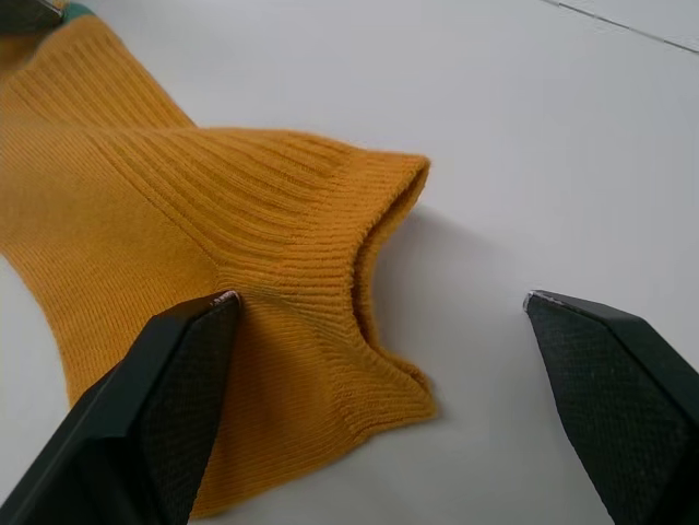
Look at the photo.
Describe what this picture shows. A mustard-yellow ribbed knit item lies on a white surface, with the dark jaws of a gripper in the foreground, one of them over the fabric.
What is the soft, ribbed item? A mustard-yellow knitted garment, possibly a sock
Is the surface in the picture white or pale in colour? Yes, it is.
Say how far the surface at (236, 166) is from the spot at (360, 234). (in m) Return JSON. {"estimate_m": 0.037}
